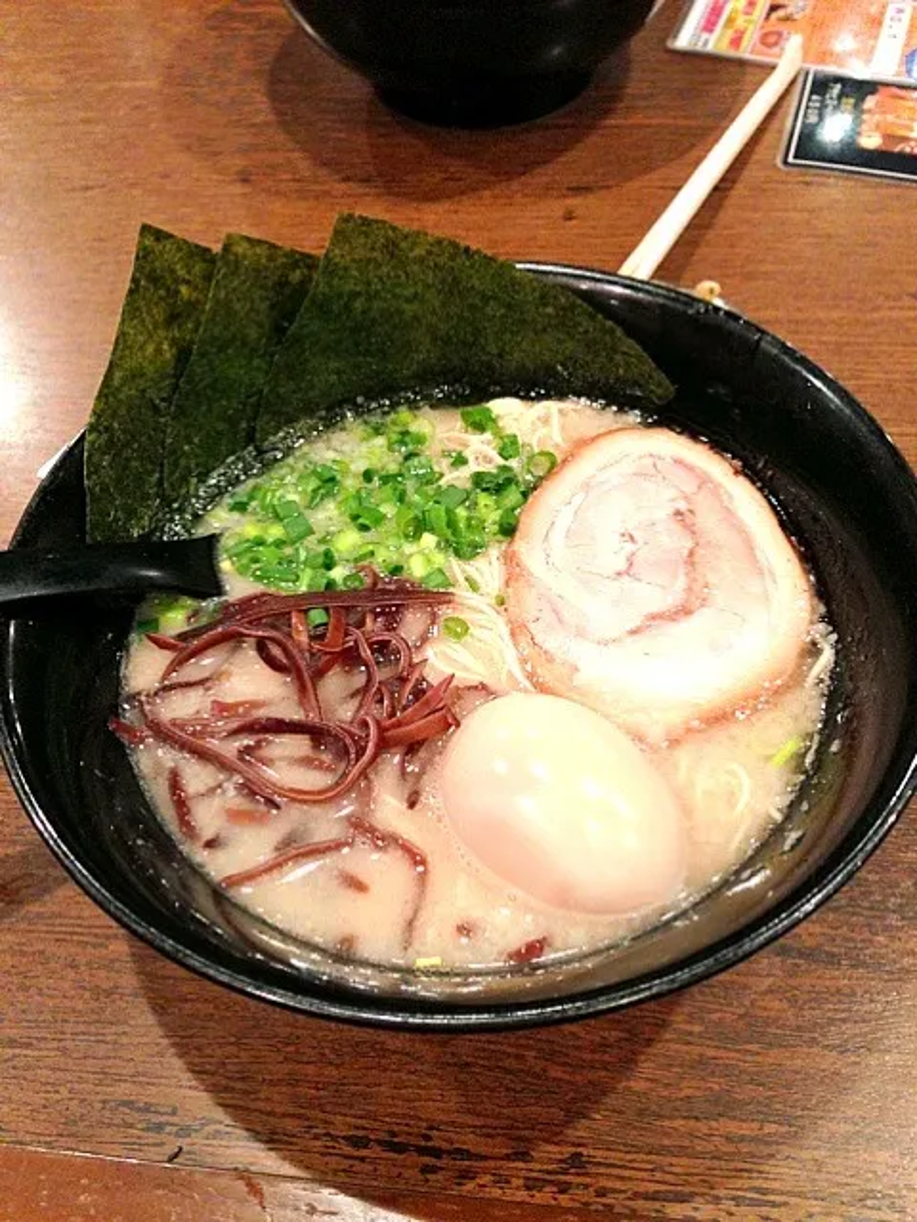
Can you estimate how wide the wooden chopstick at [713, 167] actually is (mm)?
7 millimetres

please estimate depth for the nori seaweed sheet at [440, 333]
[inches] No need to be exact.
16 inches

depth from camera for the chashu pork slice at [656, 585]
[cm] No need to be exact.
38 centimetres

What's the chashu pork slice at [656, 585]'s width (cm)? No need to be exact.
7 centimetres

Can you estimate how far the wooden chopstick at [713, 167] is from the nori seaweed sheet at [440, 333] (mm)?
118 millimetres

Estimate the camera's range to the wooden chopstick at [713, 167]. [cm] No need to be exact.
47 centimetres

